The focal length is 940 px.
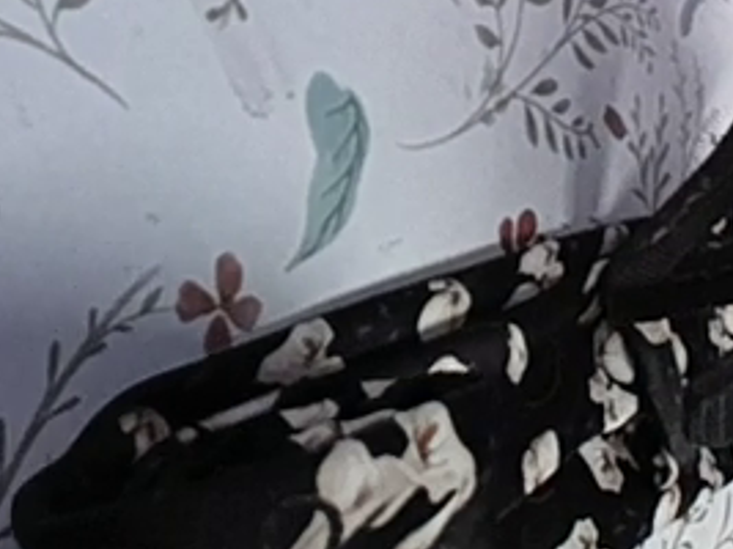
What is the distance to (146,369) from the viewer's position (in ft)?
0.353

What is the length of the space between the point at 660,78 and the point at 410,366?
0.120 meters

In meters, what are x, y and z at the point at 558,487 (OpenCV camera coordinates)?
(0.033, 0.037, 0.159)

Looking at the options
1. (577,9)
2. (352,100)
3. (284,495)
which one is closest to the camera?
(284,495)

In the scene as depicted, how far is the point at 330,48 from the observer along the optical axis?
13.1 cm

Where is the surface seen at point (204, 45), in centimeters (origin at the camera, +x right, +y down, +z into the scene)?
(-2.0, -2.9, 11.4)

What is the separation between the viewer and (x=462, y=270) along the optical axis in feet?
0.488

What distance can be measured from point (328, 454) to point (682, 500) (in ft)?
0.440

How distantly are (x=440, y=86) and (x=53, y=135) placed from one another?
0.071 metres

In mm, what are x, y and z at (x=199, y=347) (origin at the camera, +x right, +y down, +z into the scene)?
(-20, 9, 113)

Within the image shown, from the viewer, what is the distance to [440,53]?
0.493ft

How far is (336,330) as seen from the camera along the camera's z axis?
128 mm

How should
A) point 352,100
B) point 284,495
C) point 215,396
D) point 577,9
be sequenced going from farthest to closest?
point 577,9
point 352,100
point 215,396
point 284,495

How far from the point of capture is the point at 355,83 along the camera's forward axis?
0.135 meters

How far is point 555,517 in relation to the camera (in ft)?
0.519

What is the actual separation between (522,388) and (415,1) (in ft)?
0.215

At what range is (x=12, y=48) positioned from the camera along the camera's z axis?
9.5 cm

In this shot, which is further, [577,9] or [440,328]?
[577,9]

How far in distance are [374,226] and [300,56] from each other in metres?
0.027

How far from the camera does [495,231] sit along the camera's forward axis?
16.0cm

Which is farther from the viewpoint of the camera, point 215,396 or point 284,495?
point 215,396

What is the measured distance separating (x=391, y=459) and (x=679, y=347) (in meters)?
0.120

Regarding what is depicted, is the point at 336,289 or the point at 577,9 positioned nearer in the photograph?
the point at 336,289
